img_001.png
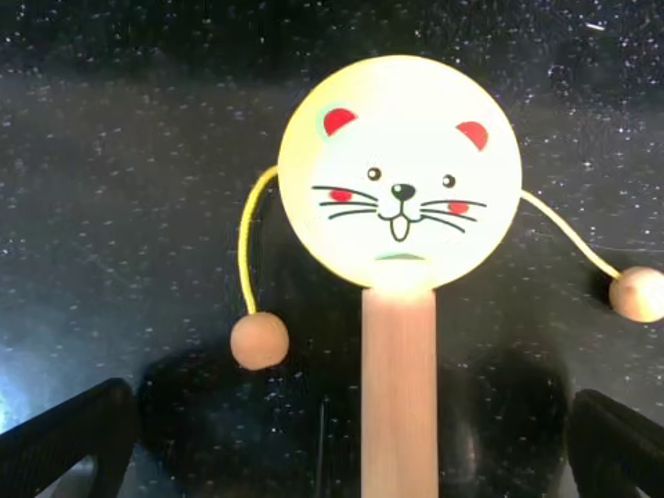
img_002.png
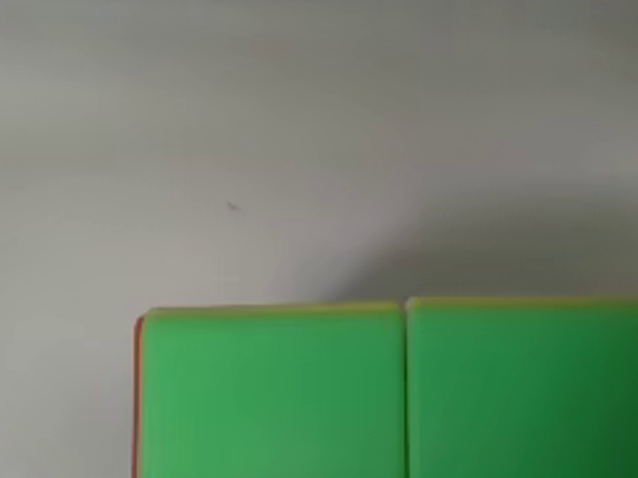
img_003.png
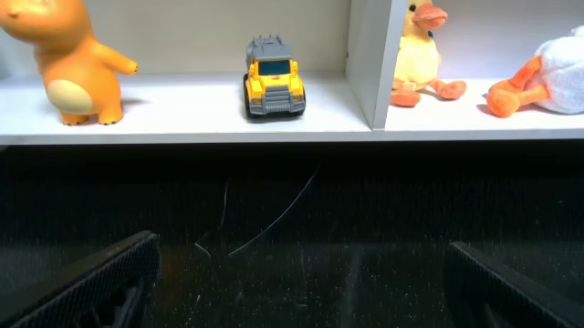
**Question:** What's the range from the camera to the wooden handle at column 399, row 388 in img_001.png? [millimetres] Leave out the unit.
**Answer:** 84

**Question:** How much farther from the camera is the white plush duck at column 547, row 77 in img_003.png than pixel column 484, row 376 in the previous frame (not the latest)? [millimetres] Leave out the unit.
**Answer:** 214

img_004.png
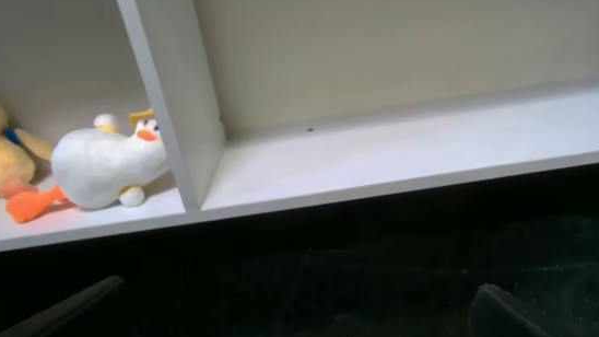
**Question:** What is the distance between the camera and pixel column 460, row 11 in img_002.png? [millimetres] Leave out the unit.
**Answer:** 183

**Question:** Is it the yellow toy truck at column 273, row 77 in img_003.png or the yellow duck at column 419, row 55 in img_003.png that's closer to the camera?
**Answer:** yellow toy truck

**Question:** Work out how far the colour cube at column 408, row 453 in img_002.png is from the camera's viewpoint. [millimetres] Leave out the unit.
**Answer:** 83

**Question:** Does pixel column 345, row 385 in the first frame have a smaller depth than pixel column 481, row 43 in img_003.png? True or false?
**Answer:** True.

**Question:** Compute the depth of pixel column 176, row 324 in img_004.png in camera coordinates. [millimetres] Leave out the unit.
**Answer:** 323

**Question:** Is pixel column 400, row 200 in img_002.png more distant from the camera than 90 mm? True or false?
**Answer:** True.

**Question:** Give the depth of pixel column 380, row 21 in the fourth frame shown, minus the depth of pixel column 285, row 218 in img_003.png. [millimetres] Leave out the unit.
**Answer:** 117

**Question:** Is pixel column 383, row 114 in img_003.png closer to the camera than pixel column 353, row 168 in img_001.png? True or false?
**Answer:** False.

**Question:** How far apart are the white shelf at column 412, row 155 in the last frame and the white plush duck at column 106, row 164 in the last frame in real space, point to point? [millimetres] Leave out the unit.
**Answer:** 294

